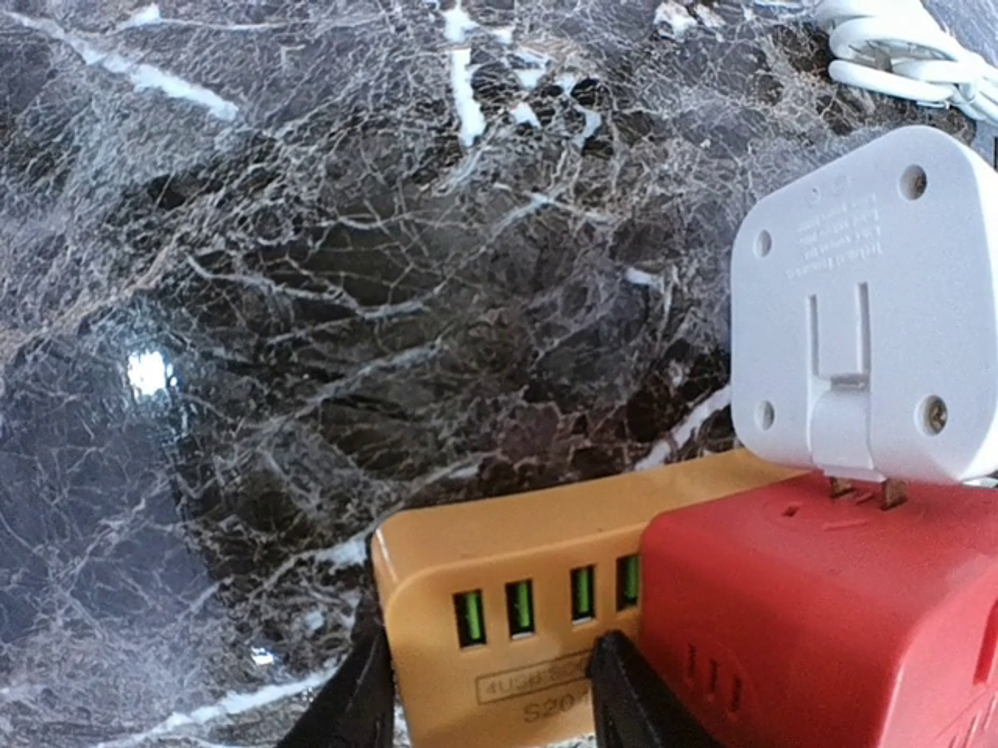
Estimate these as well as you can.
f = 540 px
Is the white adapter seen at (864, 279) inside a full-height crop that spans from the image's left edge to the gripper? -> No.
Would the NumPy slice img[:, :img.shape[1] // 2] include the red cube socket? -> No.
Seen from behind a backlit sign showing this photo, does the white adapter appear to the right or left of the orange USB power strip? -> Left.
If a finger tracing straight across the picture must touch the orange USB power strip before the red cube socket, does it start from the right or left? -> Left.
